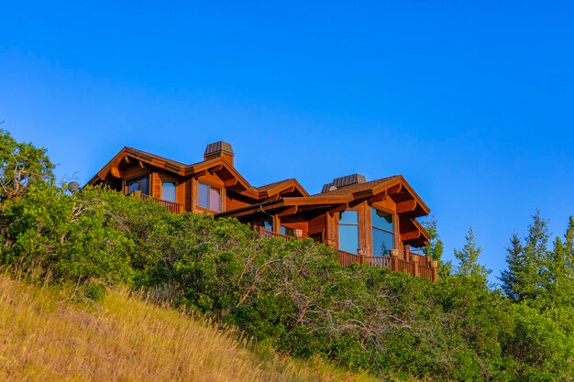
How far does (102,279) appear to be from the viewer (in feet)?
46.2

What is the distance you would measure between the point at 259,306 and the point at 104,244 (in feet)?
13.4

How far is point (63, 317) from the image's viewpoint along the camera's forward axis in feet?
39.8

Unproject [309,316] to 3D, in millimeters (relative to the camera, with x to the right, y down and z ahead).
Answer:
(541, 3024, 17484)

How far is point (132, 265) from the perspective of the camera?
1955 cm

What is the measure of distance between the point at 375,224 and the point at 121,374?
21.2 metres

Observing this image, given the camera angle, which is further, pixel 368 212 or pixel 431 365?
pixel 368 212

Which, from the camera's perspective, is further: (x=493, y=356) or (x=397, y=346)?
(x=493, y=356)

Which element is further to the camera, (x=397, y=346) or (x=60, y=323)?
(x=397, y=346)

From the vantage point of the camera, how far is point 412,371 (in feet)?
68.0

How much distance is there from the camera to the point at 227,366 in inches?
503

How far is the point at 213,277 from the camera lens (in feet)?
55.3

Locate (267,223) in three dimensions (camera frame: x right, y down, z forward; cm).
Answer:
(-80, 130, 2953)

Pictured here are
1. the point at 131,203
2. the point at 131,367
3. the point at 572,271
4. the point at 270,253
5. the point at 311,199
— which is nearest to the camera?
the point at 131,367

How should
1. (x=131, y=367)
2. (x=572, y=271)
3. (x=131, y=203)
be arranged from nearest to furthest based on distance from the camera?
(x=131, y=367)
(x=131, y=203)
(x=572, y=271)

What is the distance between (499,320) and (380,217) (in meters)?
7.65

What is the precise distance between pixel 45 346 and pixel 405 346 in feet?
40.8

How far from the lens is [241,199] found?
3359 cm

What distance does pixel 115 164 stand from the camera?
106 ft

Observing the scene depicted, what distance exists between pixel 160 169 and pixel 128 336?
18980 millimetres

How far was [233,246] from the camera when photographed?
62.8 feet

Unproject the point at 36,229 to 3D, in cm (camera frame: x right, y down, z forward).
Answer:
(-471, 72, 1365)

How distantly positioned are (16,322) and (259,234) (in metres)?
13.4
